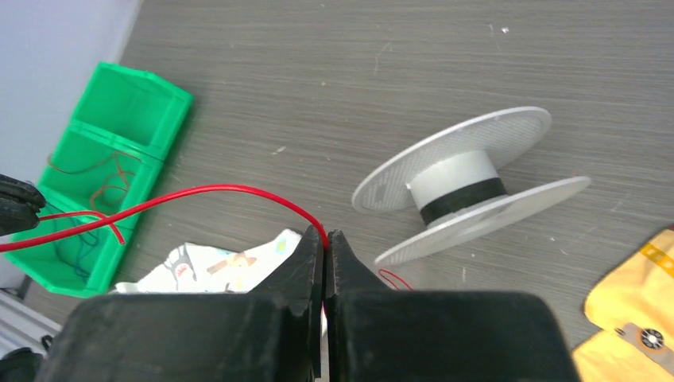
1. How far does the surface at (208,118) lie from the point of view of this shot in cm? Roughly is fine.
around 59 cm
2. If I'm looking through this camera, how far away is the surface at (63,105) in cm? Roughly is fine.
around 70 cm
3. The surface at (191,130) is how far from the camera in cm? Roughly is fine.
around 59 cm
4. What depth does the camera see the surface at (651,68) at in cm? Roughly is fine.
around 39 cm
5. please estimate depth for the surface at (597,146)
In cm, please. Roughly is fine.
around 39 cm
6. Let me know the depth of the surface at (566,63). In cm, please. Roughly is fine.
around 43 cm
